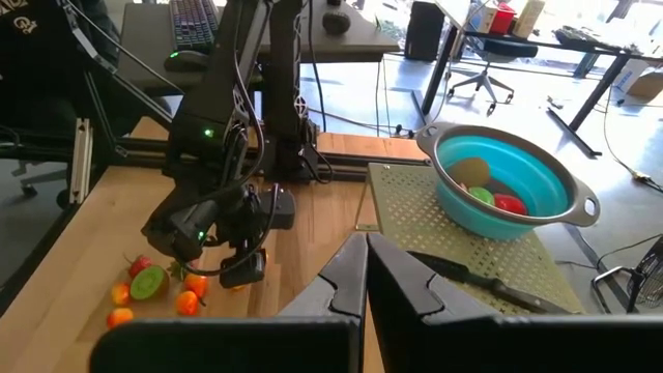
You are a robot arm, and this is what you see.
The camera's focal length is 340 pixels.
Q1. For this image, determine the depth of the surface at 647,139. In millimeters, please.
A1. Depth: 3022 millimeters.

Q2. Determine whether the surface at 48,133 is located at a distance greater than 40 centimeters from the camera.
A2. yes

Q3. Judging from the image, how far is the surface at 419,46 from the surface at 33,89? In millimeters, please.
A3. My estimate is 3427 millimeters.

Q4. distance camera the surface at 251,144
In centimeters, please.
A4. Somewhere near 77.6 centimeters.

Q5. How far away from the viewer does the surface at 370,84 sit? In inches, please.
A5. It's about 122.1 inches away.

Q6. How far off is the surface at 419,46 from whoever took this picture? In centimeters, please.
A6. I'd say 346.0 centimeters.

